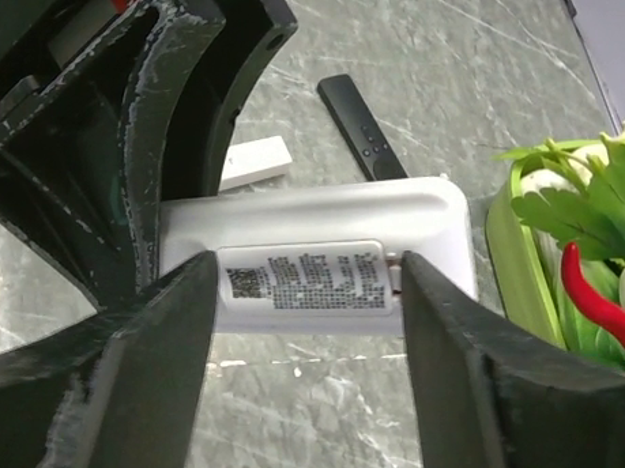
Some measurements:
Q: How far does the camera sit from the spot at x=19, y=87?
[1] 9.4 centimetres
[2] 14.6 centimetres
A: 2
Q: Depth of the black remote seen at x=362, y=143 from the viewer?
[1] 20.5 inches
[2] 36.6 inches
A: 1
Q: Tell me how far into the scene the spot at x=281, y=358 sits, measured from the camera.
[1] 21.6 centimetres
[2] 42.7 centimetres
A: 2
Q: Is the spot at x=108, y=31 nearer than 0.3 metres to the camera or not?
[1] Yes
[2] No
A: 1
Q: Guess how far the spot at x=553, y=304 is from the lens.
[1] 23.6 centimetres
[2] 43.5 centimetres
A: 2
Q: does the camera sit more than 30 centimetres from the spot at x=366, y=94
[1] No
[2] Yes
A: 2
